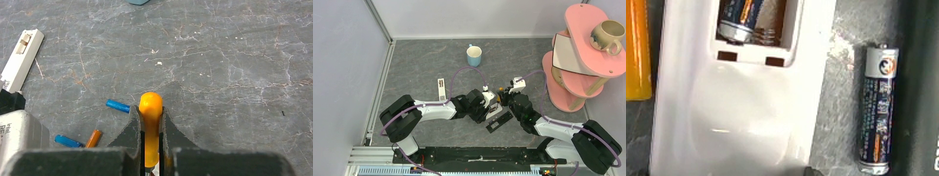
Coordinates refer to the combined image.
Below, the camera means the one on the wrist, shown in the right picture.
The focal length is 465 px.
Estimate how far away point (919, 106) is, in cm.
14.7
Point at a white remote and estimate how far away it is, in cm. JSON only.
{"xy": [726, 146], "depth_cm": 13.8}
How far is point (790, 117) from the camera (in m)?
0.138
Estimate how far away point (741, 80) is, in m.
0.133
